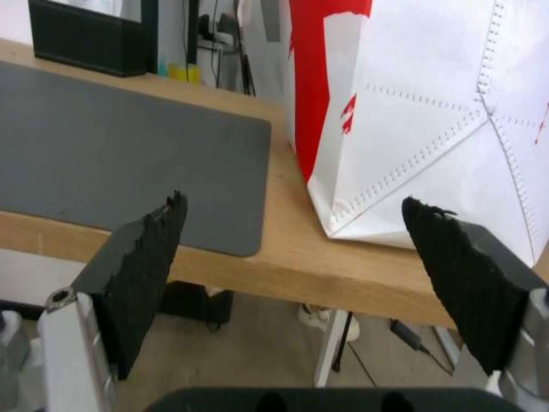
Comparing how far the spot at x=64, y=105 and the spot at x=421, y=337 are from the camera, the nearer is the spot at x=64, y=105.
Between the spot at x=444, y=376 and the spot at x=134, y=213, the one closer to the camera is the spot at x=134, y=213.
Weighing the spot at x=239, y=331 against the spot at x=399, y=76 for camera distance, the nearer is the spot at x=399, y=76.
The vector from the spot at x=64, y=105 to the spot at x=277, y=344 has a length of 40 in.
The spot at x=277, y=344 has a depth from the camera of 47 in.
